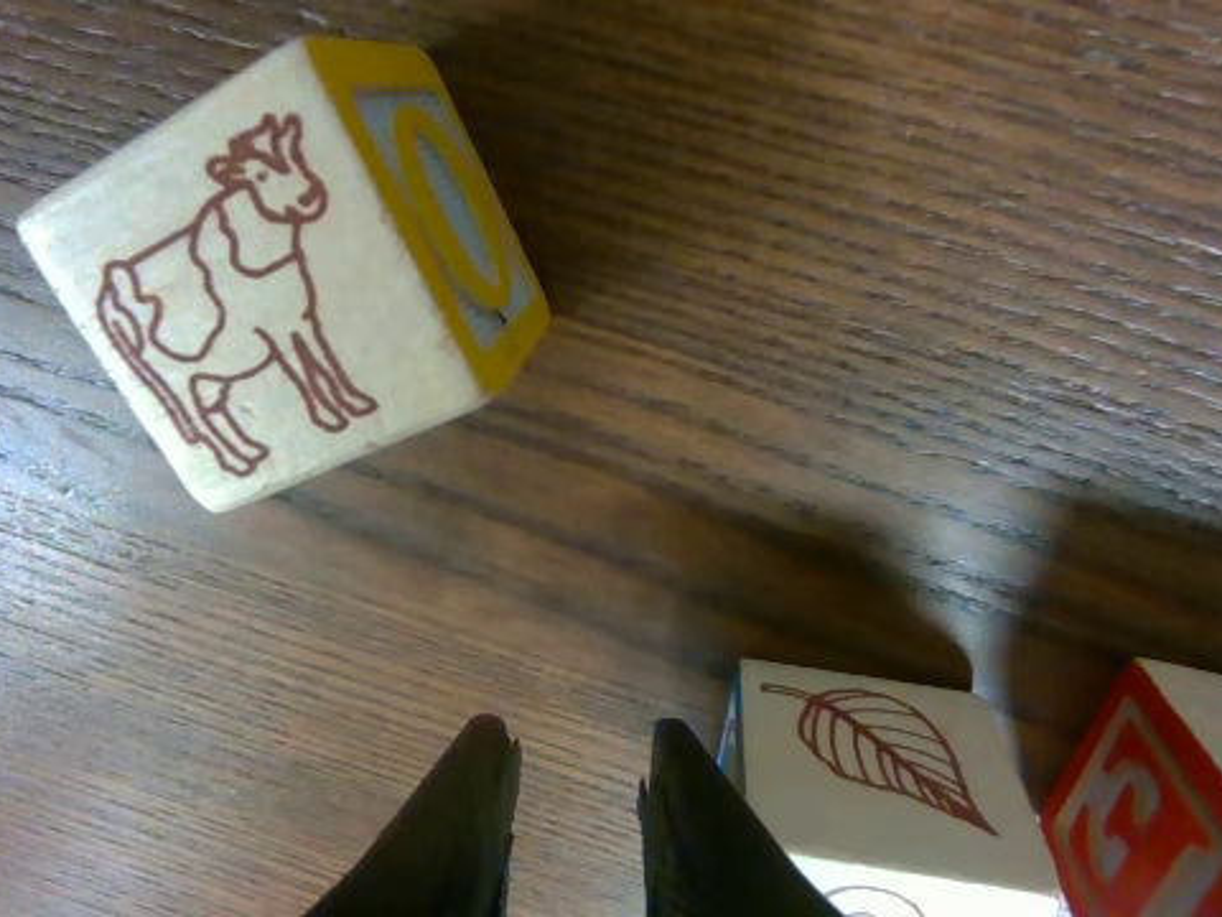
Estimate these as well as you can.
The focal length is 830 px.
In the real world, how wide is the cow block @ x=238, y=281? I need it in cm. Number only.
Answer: 4.0
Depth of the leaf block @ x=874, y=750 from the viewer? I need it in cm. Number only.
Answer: 9.3
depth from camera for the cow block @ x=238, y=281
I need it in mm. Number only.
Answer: 64
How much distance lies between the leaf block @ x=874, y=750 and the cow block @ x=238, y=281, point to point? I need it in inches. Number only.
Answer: 3.2
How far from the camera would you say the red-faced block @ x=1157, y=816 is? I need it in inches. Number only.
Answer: 3.5
